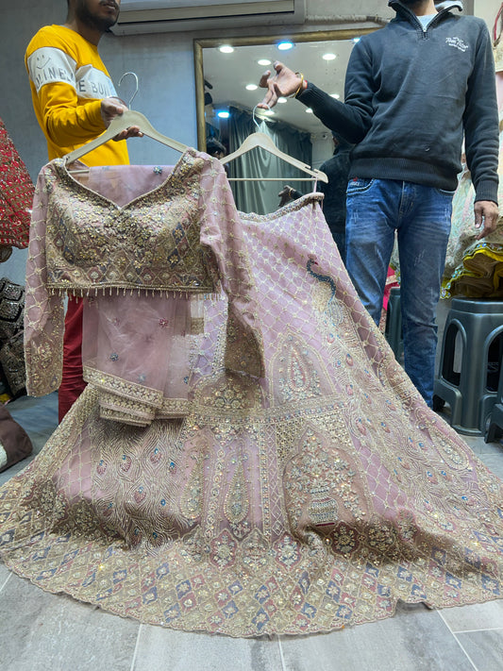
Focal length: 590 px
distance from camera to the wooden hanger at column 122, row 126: 154.0 cm
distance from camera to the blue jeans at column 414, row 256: 198.1 cm
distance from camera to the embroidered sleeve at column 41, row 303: 151.6 cm
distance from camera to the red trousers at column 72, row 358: 198.9 cm
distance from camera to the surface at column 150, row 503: 149.1 cm
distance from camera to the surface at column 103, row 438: 160.8 cm
